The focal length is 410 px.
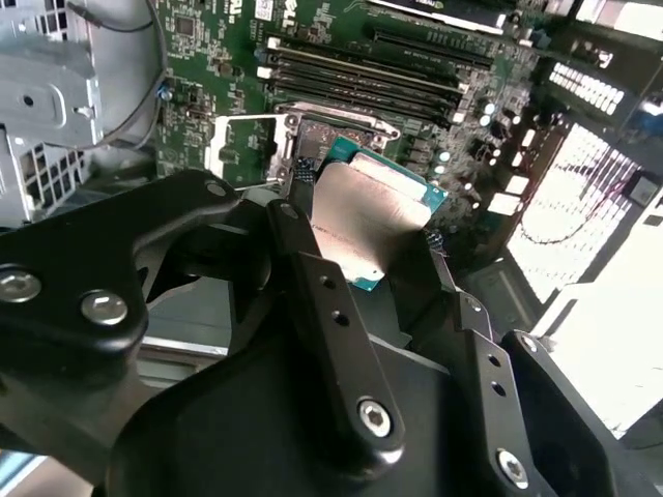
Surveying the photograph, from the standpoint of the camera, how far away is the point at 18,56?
0.740ft

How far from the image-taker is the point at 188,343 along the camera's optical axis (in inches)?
10.31

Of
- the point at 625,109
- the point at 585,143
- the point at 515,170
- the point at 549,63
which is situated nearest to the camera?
the point at 625,109

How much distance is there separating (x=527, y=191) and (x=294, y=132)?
0.195m

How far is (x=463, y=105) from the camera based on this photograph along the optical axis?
11.91 inches

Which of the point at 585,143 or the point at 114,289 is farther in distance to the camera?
the point at 585,143

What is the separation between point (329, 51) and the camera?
0.297 m

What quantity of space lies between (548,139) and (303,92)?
193mm

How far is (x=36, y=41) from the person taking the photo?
0.809 feet

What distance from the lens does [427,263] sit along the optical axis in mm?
140

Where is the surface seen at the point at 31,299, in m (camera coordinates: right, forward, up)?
(-0.043, 0.058, -0.008)

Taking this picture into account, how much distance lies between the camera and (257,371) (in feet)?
0.224

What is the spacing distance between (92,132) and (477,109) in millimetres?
274

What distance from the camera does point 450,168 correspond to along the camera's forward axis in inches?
13.88

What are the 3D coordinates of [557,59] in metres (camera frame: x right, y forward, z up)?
(0.154, 0.275, 0.127)

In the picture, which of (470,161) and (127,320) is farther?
(470,161)

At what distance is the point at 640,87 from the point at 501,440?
228 millimetres

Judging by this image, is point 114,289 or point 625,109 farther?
point 625,109

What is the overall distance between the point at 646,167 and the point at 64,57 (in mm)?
335

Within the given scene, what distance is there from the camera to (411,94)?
314 mm

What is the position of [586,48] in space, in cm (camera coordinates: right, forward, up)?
(16.2, 25.6, 12.5)

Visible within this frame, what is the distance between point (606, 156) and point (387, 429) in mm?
269

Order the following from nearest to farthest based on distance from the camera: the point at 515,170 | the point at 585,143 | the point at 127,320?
the point at 127,320 → the point at 585,143 → the point at 515,170
